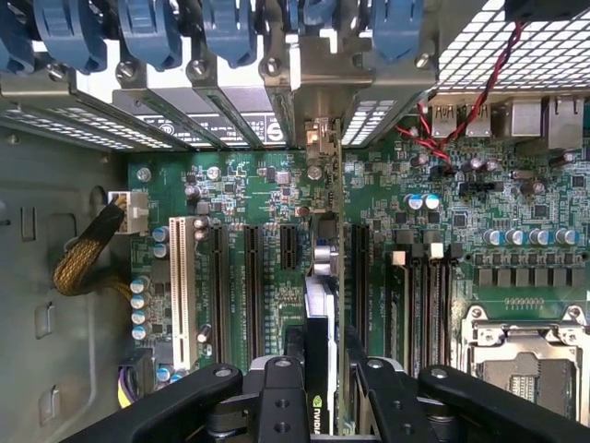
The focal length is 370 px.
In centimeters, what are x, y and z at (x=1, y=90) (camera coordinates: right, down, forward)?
(-8.3, -3.8, 10.2)

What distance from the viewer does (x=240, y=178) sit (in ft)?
0.683

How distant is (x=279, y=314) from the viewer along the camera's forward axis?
212mm

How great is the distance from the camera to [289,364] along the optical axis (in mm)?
115

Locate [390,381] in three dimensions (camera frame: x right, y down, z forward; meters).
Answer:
(0.027, 0.044, 0.102)

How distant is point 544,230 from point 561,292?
0.132 feet

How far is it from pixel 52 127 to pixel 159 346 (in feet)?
0.425

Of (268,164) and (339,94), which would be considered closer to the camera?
(339,94)

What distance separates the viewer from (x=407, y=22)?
8.3 centimetres

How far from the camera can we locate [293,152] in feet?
0.677

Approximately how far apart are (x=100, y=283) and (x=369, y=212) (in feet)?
0.487

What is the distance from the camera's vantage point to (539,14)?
0.077m

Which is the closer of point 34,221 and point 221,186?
point 34,221

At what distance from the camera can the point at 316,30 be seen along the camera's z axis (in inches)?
3.75

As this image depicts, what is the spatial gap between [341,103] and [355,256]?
0.104 m

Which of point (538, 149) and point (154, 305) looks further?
point (154, 305)

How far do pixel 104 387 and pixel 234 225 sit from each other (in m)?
0.113

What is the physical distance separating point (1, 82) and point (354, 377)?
136 mm

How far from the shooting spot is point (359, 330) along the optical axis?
0.208 m

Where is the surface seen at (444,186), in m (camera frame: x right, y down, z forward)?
(0.084, -0.022, 0.205)

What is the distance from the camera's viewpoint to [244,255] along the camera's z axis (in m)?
0.204

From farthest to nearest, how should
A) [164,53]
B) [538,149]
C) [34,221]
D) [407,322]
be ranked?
[407,322], [538,149], [34,221], [164,53]

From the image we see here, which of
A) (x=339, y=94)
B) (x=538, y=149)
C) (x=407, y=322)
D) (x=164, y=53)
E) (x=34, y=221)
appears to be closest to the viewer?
(x=164, y=53)
